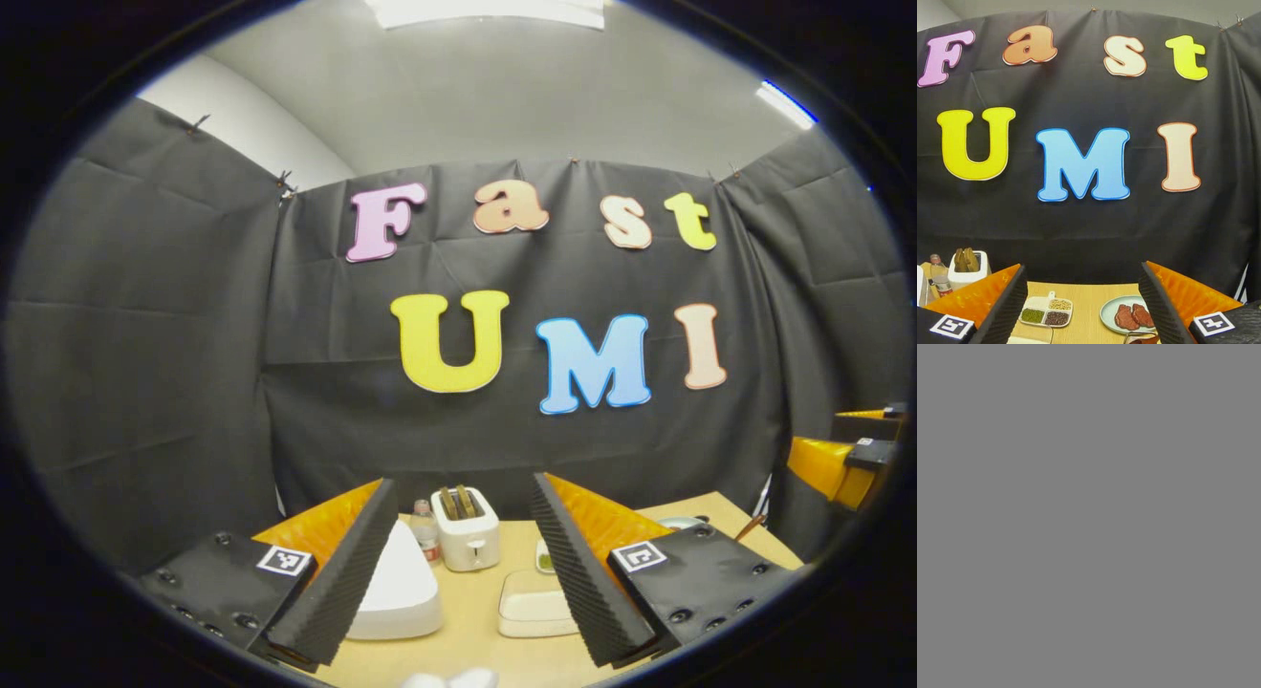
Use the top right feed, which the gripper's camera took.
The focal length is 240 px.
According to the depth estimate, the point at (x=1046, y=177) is 85.6cm from the camera.
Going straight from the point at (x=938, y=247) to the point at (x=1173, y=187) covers 102.6cm.
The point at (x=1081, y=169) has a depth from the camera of 86.4cm.
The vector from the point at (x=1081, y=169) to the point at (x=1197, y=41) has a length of 94.1cm.
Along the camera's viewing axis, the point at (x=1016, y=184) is 84.7cm out.
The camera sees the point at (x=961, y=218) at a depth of 82.3cm.
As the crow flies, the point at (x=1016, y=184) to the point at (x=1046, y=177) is 12.0cm.
